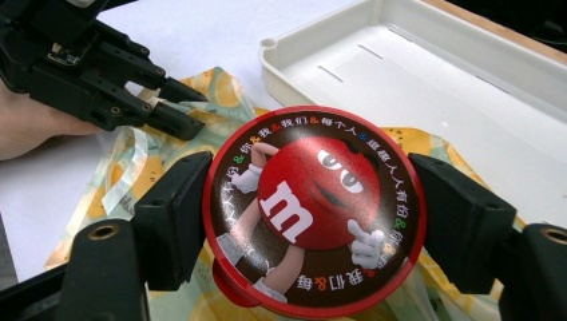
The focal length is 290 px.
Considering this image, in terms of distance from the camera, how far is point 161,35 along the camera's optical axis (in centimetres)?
35.2

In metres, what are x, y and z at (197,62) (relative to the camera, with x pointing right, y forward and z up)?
(-0.095, 0.320, 0.108)

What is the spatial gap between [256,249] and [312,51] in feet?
0.918

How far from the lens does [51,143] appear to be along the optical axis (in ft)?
0.831

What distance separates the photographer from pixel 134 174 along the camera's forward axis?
6.15 inches

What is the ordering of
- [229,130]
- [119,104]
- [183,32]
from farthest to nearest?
[183,32], [229,130], [119,104]

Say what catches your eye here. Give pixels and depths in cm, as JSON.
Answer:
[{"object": "round red tin", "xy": [314, 211], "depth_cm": 8.3}]

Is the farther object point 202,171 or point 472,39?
point 472,39

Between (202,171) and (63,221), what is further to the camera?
(63,221)

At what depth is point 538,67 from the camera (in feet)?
0.874

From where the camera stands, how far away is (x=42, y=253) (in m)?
0.197

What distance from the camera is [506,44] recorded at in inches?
10.90

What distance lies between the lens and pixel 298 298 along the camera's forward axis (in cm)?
7.4

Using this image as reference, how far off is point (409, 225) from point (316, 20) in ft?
0.887

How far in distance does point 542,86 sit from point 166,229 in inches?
13.72

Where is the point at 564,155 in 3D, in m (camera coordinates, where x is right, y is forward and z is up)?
(0.235, 0.241, 0.004)

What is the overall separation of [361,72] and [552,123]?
17.8 cm

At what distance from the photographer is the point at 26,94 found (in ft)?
0.658
